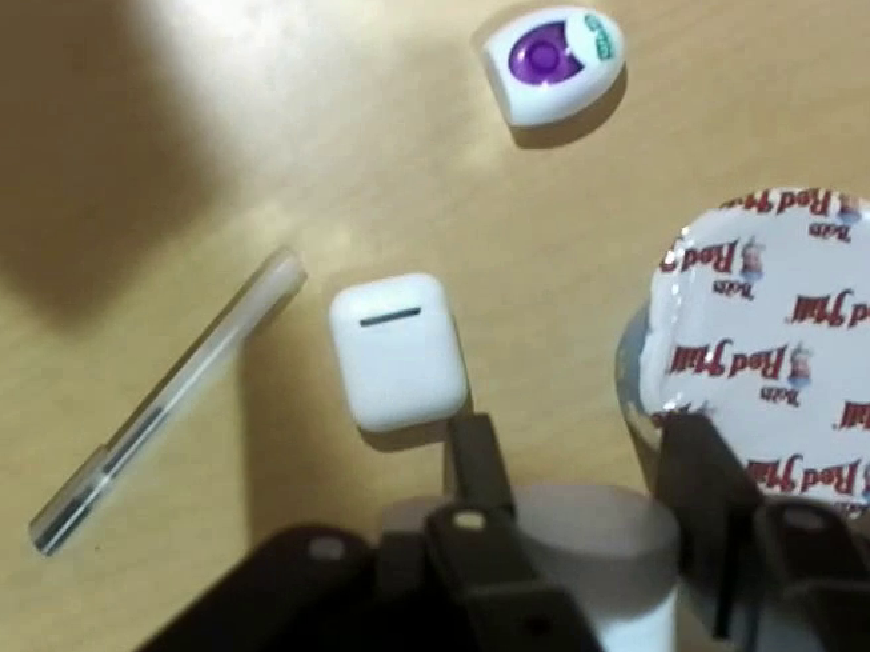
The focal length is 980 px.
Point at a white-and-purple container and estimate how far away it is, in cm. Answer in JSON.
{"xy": [554, 68], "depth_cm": 34.7}
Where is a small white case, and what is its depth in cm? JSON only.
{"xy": [400, 354], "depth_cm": 34.2}
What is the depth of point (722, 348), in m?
0.276
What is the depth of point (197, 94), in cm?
37.0
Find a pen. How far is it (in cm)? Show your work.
Pixel: (164, 404)
Endpoints: (35, 549), (297, 258)
Span in pixels = sqrt((297 - 35)^2 + (549 - 258)^2) = 392 px
True span ≈ 14.5 cm
Depth = focal length * true span / span in pixels = 980 * 14.5 / 392 = 36.2 cm
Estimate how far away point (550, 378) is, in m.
0.367
